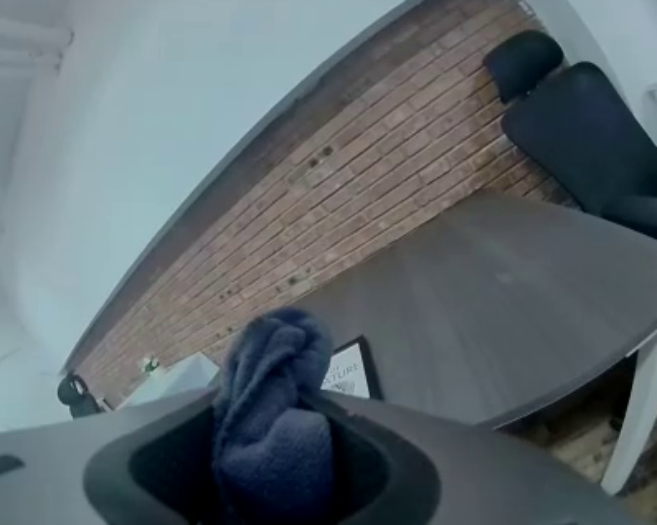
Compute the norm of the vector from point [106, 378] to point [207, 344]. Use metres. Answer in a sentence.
The distance separating point [106, 378] and point [207, 344] is roughly 1.96 metres.

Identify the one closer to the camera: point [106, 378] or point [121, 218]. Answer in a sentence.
Between point [121, 218] and point [106, 378], the nearer to the camera turns out to be point [121, 218].

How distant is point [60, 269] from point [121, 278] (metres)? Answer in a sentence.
Measured point to point, point [121, 278] and point [60, 269] are 0.86 metres apart.

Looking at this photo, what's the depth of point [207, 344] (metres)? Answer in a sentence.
The camera sees point [207, 344] at a depth of 1.38 metres.

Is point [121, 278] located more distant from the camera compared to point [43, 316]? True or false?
False.

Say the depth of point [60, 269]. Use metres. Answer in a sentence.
The picture puts point [60, 269] at a depth of 1.24 metres.

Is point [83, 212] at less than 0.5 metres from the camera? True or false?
False.

